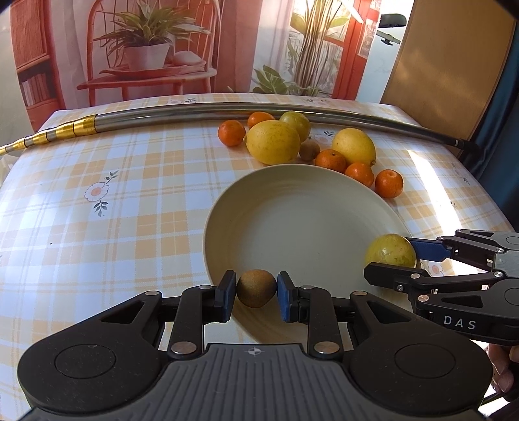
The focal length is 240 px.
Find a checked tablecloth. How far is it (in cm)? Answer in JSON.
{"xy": [129, 201], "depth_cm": 22.8}
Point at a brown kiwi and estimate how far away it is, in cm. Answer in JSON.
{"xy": [256, 288], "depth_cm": 13.9}
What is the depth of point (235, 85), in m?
0.70
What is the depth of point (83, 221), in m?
0.20
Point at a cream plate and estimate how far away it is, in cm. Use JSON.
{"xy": [301, 220], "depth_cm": 23.2}
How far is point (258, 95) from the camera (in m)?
0.45
